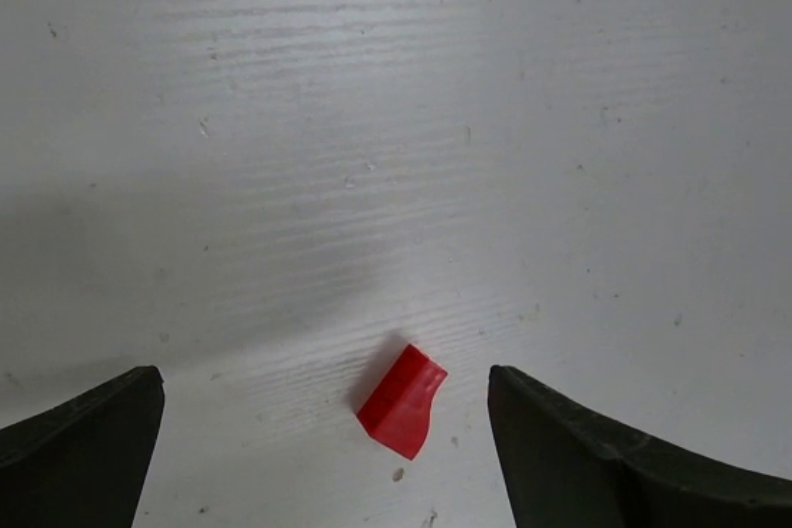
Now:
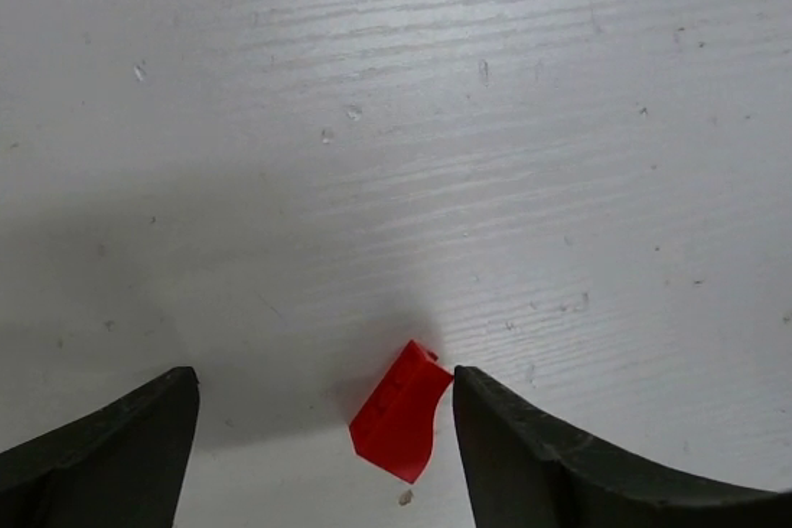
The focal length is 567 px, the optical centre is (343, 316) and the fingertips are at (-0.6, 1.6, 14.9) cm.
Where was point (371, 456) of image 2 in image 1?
[380, 439]
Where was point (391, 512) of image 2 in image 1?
[384, 487]
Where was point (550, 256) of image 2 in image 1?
[510, 275]
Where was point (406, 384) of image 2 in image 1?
[411, 380]
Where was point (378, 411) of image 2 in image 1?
[386, 403]
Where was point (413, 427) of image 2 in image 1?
[416, 416]
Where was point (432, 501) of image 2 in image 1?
[421, 476]
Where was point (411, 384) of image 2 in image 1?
[416, 380]
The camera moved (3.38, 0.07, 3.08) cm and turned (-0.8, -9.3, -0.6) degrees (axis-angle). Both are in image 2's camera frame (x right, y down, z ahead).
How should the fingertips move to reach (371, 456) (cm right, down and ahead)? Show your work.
In image 1: (380, 439)
Lens distortion: small
Corrected for the turn = (380, 439) rotated by (0.8, 9.3, 0.6) degrees = (473, 434)
Parallax in x = 473 − 371 = 102 px
Pixels from centre = 473 − 343 = 130 px
Depth = (focal length × move right − pixels from centre × move ahead) / parallax = (567 × 3.38 − 130 × 3.08) / 102 = (1916.46 − 400.4) / 102 = 1516.06 / 102 = 14.9 cm
Right of the camera = (x − centre x) × depth / focal length = (371 − 343) × 14.9 / 567 = 0.7 cm
Down from the camera = (y − centre y) × depth / focal length = (456 − 316) × 14.9 / 567 = 3.7 cm
From the fingertips = (right, down, depth) − fingertips = (0.7, 3.7, 14.9) − (-0.6, 1.6, 14.9) = (1.3, 2.1, 0.0) cm
Would closing now pinch that exact spot? maybe
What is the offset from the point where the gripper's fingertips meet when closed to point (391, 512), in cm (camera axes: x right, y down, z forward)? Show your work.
In image 1: (384, 487)
Lens distortion: small
Corrected for the turn = (384, 487) rotated by (0.8, 9.3, 0.6) degrees = (476, 483)
Parallax in x = 476 − 391 = 85 px
Pixels from centre = 476 − 343 = 133 px
Depth = (focal length × move right − pixels from centre × move ahead) / parallax = (567 × 3.38 − 133 × 3.08) / 85 = (1916.46 − 409.64) / 85 = 1506.82 / 85 = 17.7 cm
Right of the camera = (x − centre x) × depth / focal length = (391 − 343) × 17.7 / 567 = 1.5 cm
Down from the camera = (y − centre y) × depth / focal length = (512 − 316) × 17.7 / 567 = 6.1 cm
From the fingertips = (right, down, depth) − fingertips = (1.5, 6.1, 17.7) − (-0.6, 1.6, 14.9) = (2.1, 4.5, 2.8) cm
Would closing now pinch that exact spot? no
